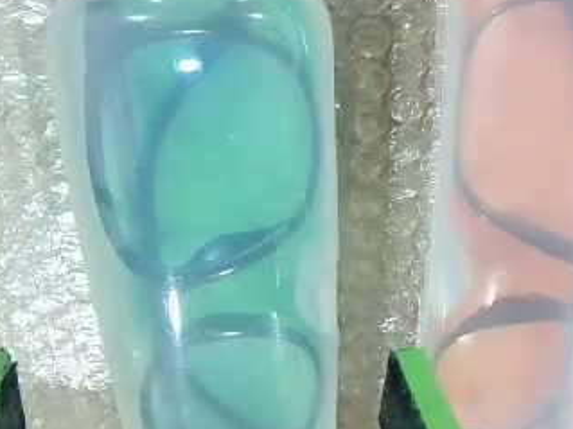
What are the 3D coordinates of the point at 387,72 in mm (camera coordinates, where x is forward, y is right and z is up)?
(144, 23, 32)

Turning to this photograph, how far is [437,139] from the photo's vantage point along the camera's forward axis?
13.7 centimetres

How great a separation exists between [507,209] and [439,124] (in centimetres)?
2.5

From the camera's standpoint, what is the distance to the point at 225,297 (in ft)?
0.511

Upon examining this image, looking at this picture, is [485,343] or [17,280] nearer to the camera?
[485,343]

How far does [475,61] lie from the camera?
0.126 meters

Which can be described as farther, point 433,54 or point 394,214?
point 394,214

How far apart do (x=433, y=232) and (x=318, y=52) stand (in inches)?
1.88

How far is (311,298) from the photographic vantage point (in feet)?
0.530

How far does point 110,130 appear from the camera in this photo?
14.2 centimetres

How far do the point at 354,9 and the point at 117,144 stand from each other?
0.061 m

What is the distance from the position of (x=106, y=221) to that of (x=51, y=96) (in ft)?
0.115

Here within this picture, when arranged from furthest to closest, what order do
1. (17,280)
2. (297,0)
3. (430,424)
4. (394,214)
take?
(17,280)
(394,214)
(297,0)
(430,424)

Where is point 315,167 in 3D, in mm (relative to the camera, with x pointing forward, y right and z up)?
(148, 7, 11)

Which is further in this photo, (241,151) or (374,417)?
(374,417)

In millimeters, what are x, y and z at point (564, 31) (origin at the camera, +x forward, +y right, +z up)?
(120, 56, 36)

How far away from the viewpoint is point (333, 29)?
14.1 centimetres

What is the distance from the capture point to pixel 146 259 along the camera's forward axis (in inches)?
6.03

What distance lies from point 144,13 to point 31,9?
3.4cm

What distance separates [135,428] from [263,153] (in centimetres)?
9.7

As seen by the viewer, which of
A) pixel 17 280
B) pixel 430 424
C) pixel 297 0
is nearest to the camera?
pixel 430 424

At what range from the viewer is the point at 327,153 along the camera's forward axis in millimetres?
149

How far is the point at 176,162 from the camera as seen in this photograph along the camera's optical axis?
0.143m
